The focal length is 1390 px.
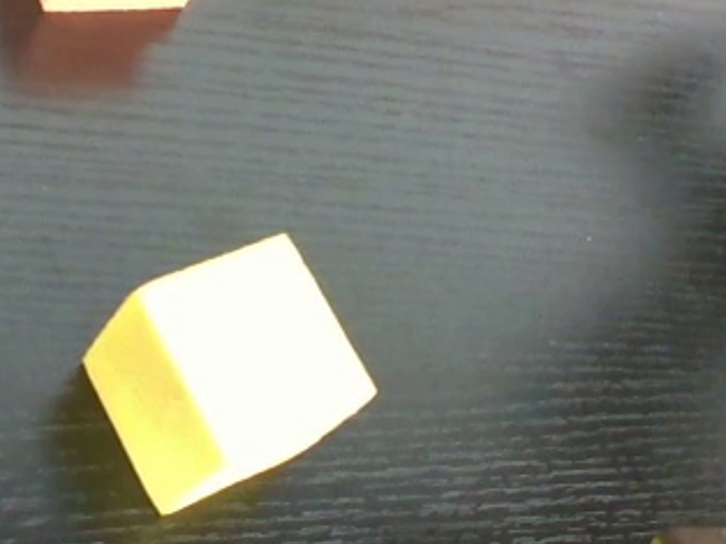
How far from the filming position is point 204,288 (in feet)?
0.846

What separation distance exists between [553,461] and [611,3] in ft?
0.481

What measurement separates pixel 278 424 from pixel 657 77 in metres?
0.193

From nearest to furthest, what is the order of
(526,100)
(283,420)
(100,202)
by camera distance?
(283,420)
(100,202)
(526,100)

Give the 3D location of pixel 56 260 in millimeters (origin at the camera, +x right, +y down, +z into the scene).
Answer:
(-64, -2, 289)

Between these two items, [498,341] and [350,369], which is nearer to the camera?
[350,369]

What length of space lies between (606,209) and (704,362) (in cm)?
4.5

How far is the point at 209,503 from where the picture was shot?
28.0 centimetres

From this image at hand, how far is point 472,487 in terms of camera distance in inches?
12.21

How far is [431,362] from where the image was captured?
0.321 metres

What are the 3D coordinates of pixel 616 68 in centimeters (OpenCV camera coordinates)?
(6.9, -5.6, 39.4)

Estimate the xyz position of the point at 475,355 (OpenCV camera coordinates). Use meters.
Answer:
(0.026, 0.019, 0.327)

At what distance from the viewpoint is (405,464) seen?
1.001 ft

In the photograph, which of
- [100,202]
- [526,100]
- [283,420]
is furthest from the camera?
[526,100]

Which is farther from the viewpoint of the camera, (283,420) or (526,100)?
(526,100)

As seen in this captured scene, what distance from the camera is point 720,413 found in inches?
13.88

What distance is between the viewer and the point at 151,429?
265 mm

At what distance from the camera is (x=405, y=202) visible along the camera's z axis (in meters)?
0.339

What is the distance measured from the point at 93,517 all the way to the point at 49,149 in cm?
8.4

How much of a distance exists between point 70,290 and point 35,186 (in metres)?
0.025

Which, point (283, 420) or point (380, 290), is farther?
point (380, 290)

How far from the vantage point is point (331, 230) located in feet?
1.066

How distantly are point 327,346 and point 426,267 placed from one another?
7.2 centimetres
